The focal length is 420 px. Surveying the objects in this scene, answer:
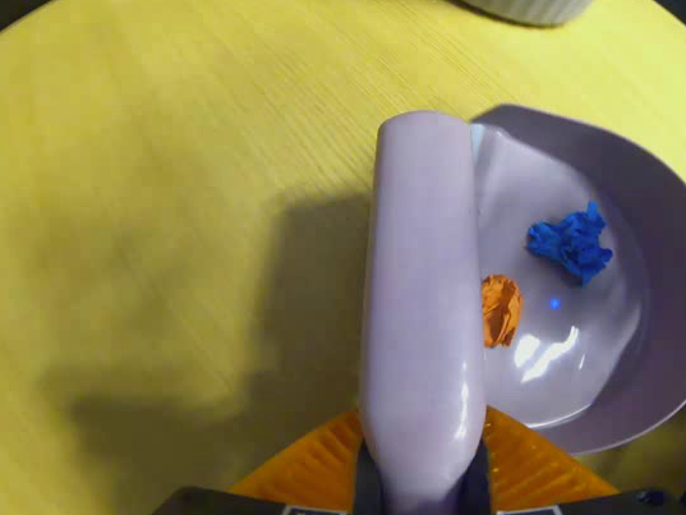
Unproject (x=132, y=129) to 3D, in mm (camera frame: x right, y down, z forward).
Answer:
(-142, -89, 231)

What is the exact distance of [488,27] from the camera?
27.2 cm

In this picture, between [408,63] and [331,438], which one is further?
[408,63]

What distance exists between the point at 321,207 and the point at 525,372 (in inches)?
5.89

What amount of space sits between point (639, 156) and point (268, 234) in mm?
210

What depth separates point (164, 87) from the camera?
24.2 centimetres

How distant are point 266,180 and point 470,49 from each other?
0.636ft

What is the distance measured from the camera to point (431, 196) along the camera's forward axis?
129mm

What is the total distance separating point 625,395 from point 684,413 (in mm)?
88

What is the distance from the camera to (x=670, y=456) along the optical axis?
18.0 cm

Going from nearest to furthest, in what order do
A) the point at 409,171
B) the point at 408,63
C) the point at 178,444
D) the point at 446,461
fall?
the point at 446,461 → the point at 409,171 → the point at 178,444 → the point at 408,63

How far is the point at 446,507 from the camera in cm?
9.4

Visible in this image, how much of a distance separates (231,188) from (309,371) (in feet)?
0.399

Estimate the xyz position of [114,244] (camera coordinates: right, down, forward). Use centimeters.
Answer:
(-13.5, -0.5, 21.3)

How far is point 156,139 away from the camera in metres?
0.231

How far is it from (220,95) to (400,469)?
25.5cm

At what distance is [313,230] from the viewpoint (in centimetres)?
22.3

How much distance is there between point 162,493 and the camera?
0.182m

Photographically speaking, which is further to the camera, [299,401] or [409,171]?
[299,401]

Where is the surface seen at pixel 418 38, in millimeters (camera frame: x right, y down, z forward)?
(51, -189, 268)

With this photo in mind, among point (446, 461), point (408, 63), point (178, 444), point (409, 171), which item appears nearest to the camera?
point (446, 461)

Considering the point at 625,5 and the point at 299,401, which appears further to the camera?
the point at 625,5

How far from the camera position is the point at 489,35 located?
270mm
